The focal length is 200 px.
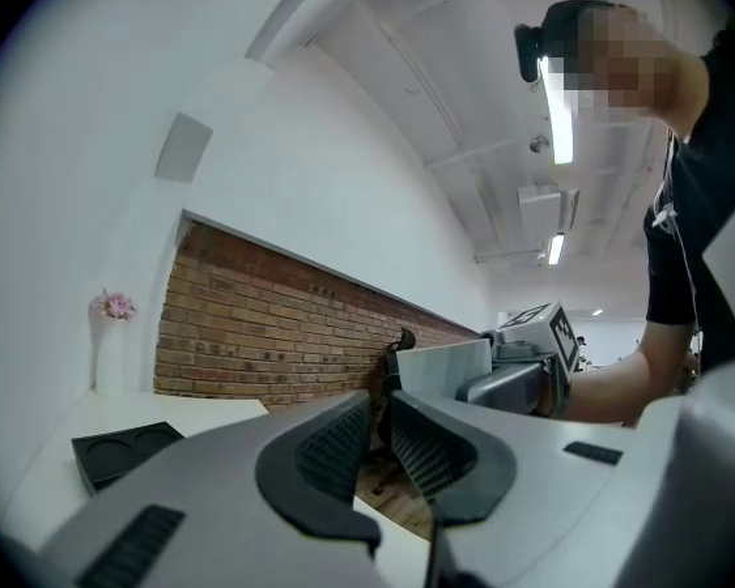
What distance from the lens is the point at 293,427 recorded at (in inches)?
2.47

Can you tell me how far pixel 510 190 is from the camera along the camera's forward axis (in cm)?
218.9

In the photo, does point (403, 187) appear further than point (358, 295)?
Yes

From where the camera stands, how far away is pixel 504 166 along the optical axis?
6.207 feet

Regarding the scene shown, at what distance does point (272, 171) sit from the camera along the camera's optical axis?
2.637 ft

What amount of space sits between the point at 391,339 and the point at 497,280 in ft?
13.56

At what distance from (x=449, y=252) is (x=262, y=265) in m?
2.17

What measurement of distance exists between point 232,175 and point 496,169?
2.74m

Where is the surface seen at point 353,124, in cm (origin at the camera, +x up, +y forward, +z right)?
(123.1, 119.0, -11.4)

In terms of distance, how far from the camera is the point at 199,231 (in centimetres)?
69.6

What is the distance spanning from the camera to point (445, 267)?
226.3 cm

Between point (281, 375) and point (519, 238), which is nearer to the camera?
point (281, 375)

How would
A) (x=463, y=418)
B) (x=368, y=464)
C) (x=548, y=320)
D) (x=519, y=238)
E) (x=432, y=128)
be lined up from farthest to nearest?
1. (x=519, y=238)
2. (x=432, y=128)
3. (x=368, y=464)
4. (x=548, y=320)
5. (x=463, y=418)

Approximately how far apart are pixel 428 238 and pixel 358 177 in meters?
1.01

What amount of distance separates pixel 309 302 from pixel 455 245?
7.583 ft

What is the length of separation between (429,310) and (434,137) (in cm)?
178.8

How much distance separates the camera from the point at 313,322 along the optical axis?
3.639 feet

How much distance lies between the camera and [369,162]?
4.288 ft

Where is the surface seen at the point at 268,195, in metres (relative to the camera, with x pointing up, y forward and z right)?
(0.447, 0.799, -0.447)

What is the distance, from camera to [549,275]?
348.9cm

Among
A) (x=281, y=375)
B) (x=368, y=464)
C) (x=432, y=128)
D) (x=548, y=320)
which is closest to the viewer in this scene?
(x=548, y=320)

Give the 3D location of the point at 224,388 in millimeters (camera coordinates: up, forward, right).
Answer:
(-420, 733, -653)

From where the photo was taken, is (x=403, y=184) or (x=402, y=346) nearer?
(x=402, y=346)
